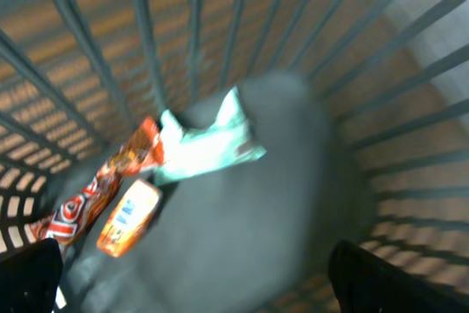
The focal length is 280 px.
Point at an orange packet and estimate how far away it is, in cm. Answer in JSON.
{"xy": [130, 217], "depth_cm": 26.9}
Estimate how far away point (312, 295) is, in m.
0.278
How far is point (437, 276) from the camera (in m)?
0.216
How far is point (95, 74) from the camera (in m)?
0.193
